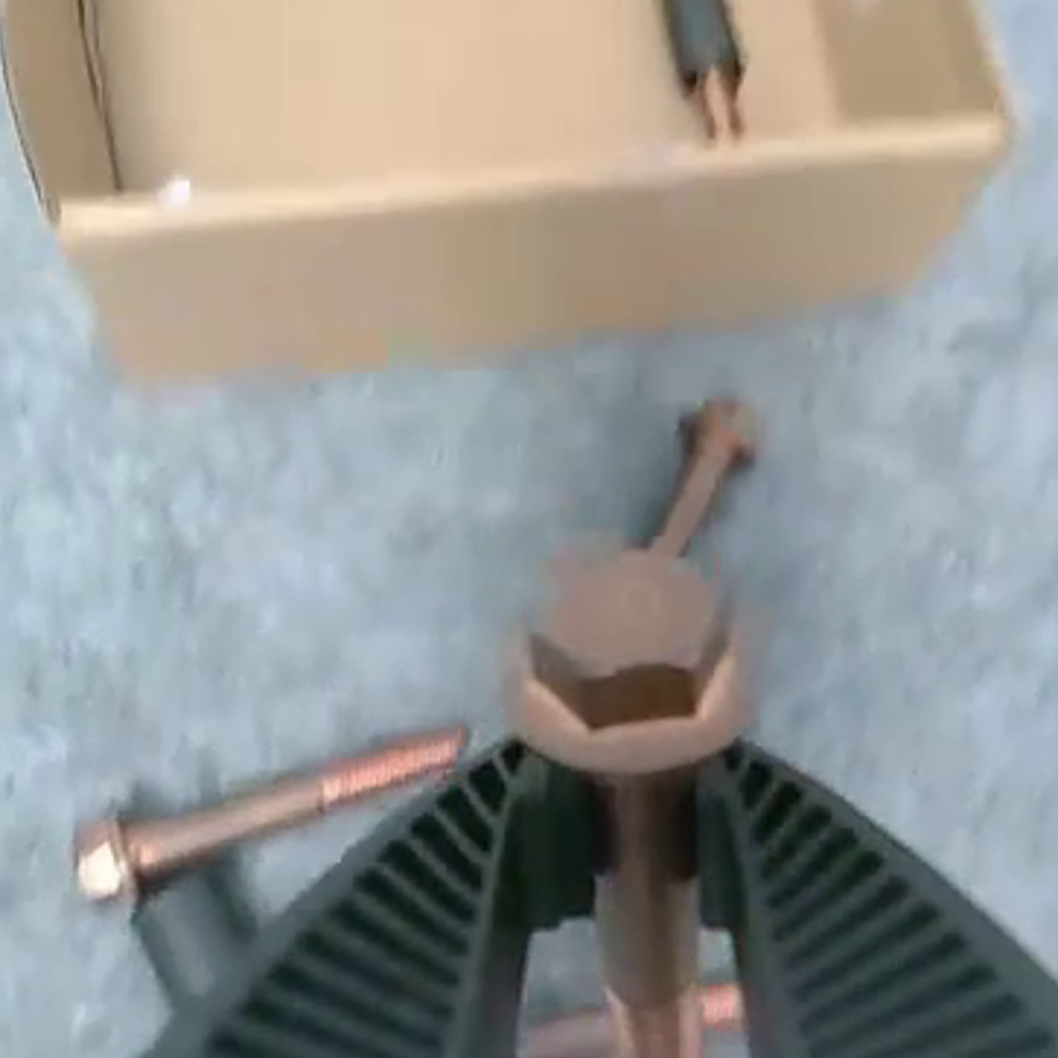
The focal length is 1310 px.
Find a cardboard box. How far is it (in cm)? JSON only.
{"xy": [543, 275], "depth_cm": 28.1}
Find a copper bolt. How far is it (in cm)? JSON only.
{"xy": [631, 668], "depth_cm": 10.6}
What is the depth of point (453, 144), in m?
0.33
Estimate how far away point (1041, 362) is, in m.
0.34
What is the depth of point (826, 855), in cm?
10.5
